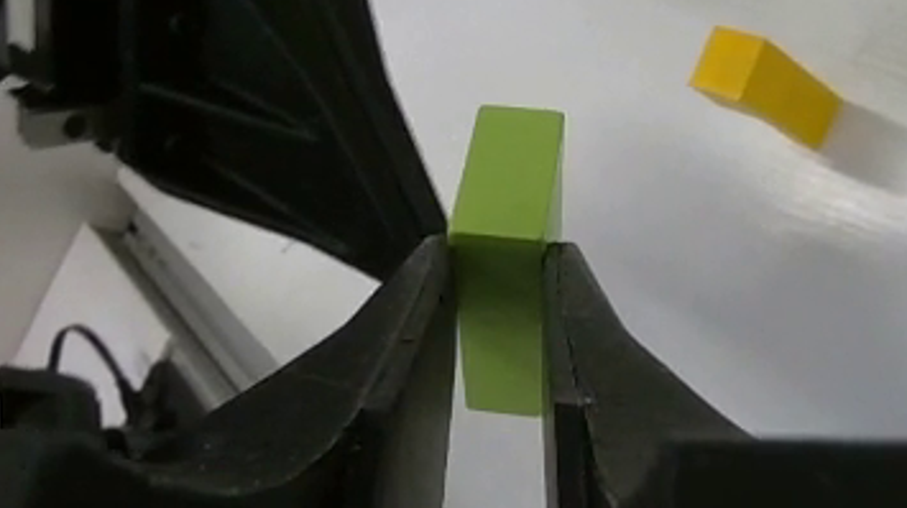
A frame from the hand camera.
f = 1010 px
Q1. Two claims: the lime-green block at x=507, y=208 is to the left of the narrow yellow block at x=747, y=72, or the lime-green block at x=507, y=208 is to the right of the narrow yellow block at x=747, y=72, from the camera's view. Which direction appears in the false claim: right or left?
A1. Right.

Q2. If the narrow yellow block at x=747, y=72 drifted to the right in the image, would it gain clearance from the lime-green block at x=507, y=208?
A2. Yes.

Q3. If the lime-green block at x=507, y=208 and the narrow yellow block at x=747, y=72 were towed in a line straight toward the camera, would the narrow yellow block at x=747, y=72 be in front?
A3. No.

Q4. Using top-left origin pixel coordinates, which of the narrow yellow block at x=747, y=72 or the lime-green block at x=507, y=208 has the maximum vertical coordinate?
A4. The lime-green block.

